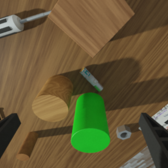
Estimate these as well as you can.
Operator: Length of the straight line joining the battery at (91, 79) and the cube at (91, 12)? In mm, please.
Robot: Somewhere around 92 mm.
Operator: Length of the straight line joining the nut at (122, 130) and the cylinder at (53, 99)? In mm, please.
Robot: Somewhere around 157 mm.
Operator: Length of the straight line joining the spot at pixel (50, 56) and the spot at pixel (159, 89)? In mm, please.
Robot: Somewhere around 181 mm.
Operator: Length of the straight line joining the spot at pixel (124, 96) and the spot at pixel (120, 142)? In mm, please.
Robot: Somewhere around 129 mm.
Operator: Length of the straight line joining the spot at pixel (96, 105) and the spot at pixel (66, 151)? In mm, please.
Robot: Somewhere around 180 mm.
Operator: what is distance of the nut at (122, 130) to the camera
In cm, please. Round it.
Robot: Estimated at 22 cm.
